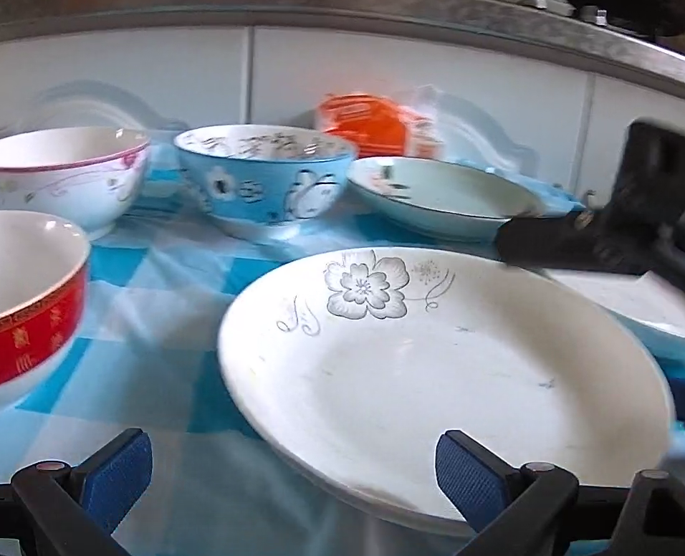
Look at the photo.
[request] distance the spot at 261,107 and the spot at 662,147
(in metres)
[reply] Best guess: 0.509 m.
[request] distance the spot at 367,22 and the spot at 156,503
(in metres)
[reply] Best guess: 0.511 m.
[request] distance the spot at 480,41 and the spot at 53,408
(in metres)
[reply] Best guess: 0.545 m.
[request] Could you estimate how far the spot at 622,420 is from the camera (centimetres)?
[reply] Roughly 17.5 cm from the viewpoint.
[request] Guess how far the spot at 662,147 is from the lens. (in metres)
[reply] Depth: 0.093 m.
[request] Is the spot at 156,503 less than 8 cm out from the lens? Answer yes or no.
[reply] no
